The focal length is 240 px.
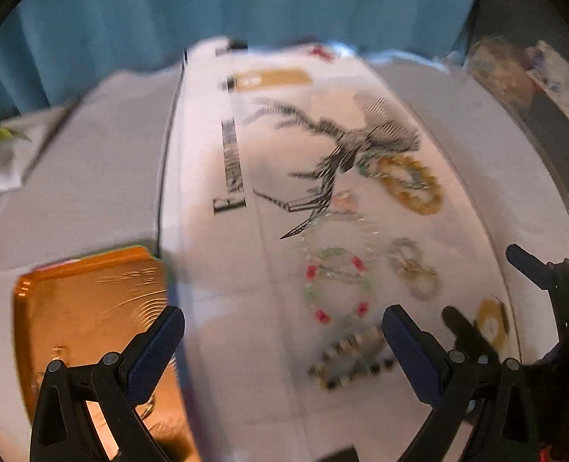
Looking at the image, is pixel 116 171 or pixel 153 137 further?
pixel 153 137

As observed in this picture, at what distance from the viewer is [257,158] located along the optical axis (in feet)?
0.709

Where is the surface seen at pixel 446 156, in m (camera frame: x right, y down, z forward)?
(0.195, -0.092, 0.227)

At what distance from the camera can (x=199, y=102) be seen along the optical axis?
10.42 inches

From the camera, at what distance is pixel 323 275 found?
0.548 feet

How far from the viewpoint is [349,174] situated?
208 millimetres

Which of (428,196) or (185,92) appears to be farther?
(185,92)

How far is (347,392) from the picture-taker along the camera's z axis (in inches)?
5.09

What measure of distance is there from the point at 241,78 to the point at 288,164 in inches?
7.62

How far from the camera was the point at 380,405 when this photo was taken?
12.3 centimetres

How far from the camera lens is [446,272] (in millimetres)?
166

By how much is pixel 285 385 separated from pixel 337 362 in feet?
0.125

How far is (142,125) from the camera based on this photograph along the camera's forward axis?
25.2 cm

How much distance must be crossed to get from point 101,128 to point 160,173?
0.654ft

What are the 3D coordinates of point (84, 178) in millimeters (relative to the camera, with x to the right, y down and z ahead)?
(-257, -71, 217)

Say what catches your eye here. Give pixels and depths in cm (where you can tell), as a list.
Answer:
- copper tray [81, 303]
- dark cluttered box [546, 92]
- white printed cloth [270, 283]: 16.4 cm

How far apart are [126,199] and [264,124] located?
166 millimetres

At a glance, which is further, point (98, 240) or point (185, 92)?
point (185, 92)
